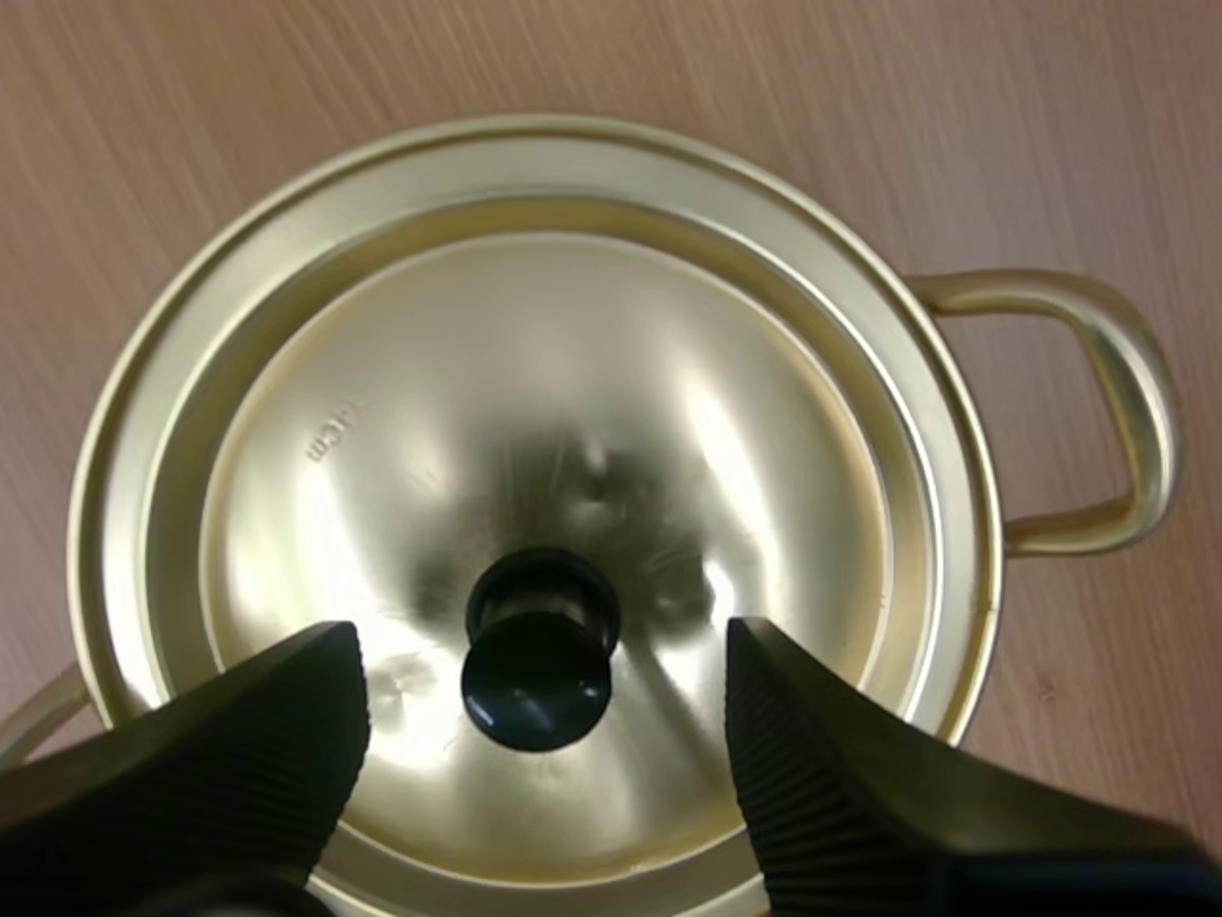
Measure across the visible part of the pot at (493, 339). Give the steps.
True span ≈ 16.8 cm
Opposite edges: (110, 382), (978, 689)
Span in the image = √((978 − 110)² + (689 − 382)²) = 921 px
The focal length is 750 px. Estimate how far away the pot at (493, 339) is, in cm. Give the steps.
Depth = focal length × true span / span in the image = 750 × 16.8 / 921 = 13.7 cm
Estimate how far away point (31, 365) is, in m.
0.192
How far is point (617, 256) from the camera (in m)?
0.131
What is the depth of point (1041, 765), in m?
0.231
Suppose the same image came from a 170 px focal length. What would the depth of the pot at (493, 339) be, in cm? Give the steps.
Depth = focal length × true span / span in the image = 170 × 16.8 / 921 = 3.1 cm
